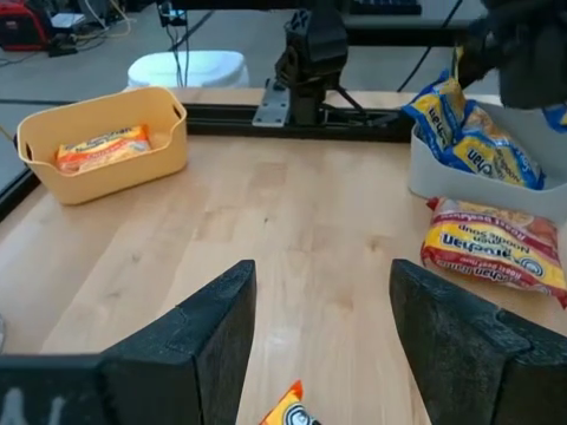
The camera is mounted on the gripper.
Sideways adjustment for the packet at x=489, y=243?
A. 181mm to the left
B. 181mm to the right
B. 181mm to the right
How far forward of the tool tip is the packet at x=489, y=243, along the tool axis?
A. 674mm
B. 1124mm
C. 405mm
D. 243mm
D. 243mm
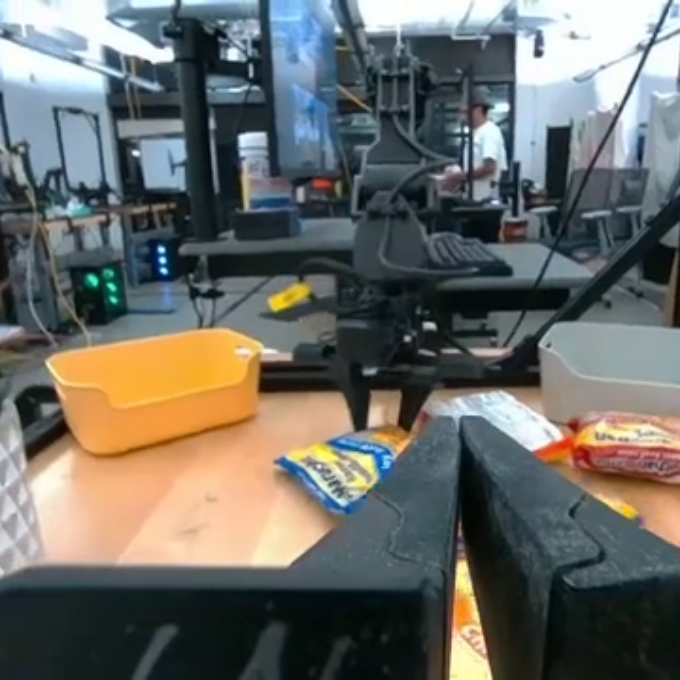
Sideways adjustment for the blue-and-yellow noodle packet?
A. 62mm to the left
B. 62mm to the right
A. 62mm to the left
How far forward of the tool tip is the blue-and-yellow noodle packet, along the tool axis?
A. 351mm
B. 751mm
A. 351mm
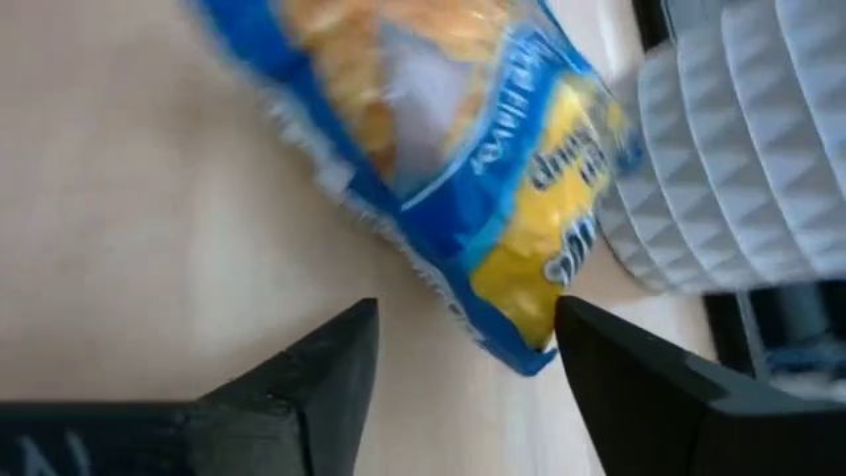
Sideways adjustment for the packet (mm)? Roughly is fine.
5mm to the left
